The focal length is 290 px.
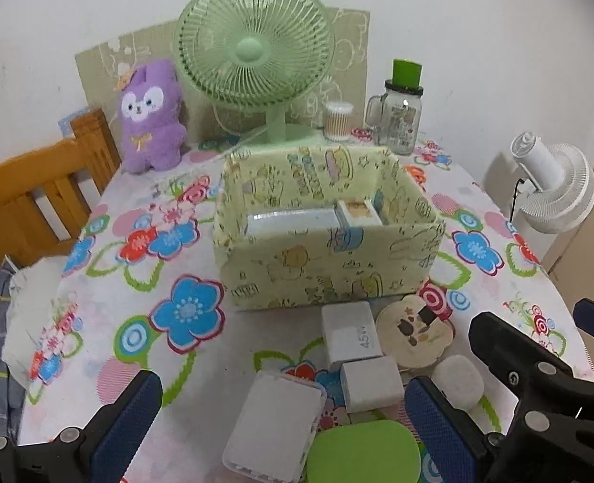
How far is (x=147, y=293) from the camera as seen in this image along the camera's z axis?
0.304 meters

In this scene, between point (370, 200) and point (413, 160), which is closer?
point (370, 200)

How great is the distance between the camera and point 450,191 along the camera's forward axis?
456 millimetres

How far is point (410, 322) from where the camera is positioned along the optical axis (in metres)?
0.265

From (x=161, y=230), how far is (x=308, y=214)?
0.207 meters

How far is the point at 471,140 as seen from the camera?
0.691m

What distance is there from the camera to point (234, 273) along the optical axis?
0.772 feet

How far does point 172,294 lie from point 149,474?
193mm

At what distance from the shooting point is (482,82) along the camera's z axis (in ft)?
1.867

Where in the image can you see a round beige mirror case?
(414, 338)

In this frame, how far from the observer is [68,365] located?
230 millimetres

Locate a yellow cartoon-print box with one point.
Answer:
(326, 261)

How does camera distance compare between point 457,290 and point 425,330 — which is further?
point 457,290

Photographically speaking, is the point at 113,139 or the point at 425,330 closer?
the point at 425,330

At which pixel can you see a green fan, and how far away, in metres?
[254, 46], 0.312 metres

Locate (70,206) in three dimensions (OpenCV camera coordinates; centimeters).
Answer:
(-57.4, -11.8, 58.8)

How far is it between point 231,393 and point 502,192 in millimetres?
1028

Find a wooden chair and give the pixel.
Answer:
[15,209]

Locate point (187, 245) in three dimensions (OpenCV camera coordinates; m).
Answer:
(-0.139, 0.002, 0.359)

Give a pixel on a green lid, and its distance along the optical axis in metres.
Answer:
(407,74), 0.437 metres

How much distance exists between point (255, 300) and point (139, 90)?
0.466 metres

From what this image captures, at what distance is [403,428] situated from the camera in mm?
192

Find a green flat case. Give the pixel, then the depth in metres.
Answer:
[362, 464], 0.172 metres
